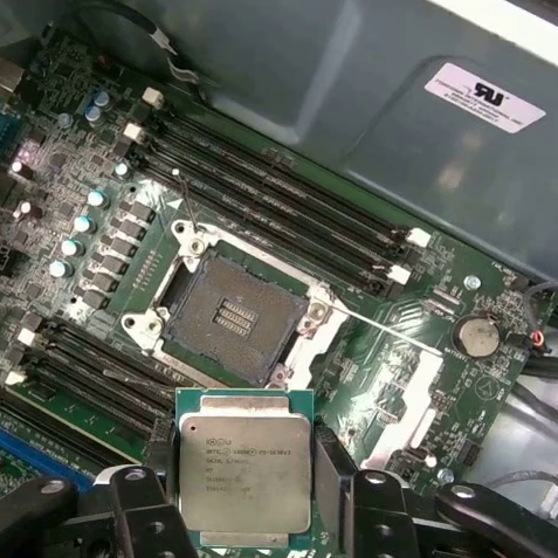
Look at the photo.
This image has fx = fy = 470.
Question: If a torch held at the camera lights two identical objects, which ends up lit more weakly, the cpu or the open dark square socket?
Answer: The open dark square socket.

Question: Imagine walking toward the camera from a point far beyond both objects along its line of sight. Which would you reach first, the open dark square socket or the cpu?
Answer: The open dark square socket.

